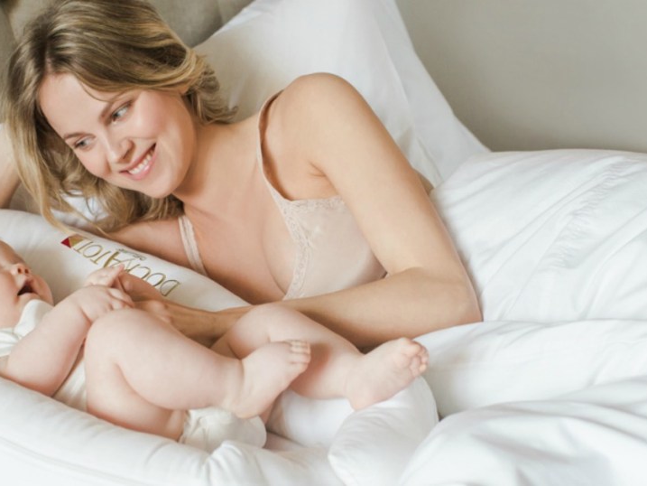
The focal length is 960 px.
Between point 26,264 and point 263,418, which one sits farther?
point 26,264

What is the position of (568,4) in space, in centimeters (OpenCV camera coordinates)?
(65, -63, 255)

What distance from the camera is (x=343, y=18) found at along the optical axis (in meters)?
2.07

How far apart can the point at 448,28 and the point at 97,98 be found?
5.03 ft

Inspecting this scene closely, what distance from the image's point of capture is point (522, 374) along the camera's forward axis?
3.92 ft

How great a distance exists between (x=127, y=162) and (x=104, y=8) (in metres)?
0.26

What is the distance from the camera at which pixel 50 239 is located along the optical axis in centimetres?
166

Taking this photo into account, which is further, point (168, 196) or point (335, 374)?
point (168, 196)

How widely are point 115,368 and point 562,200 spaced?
728mm

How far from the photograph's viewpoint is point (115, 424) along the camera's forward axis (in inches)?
45.2

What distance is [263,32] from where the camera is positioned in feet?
6.74

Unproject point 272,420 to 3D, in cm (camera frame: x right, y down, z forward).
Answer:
(-7, 23, 126)

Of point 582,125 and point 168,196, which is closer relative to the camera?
point 168,196

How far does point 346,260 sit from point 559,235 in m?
0.35

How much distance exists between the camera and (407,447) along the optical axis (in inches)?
41.9

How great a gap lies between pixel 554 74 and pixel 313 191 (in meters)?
1.27

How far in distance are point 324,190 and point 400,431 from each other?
59 centimetres

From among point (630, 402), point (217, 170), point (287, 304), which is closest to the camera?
point (630, 402)

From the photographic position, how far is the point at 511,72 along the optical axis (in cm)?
269

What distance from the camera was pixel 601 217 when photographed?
4.57 feet

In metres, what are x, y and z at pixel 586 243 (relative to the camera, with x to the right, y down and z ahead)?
(0.37, 0.00, 1.37)

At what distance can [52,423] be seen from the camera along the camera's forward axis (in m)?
1.08

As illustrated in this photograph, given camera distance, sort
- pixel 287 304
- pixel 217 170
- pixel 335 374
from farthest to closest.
pixel 217 170, pixel 287 304, pixel 335 374
